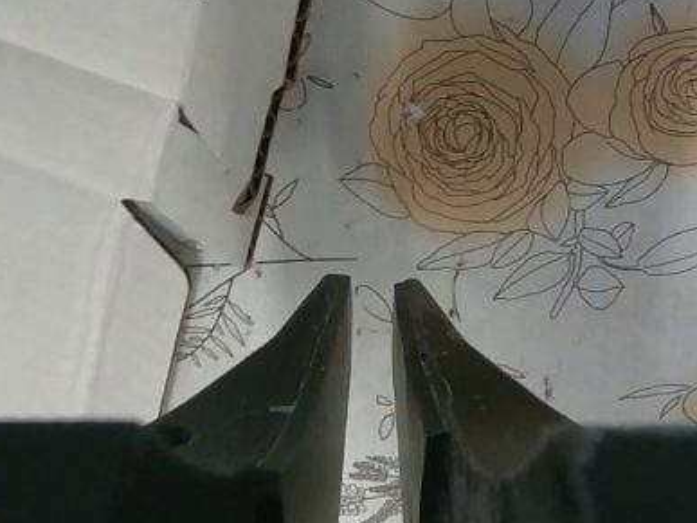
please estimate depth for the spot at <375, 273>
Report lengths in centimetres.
17.0

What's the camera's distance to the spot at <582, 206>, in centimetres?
15.4

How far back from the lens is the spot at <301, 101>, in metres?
0.158

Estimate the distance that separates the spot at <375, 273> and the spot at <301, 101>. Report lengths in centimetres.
4.0

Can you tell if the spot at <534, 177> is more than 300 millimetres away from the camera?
no

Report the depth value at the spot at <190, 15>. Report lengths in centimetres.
15.6

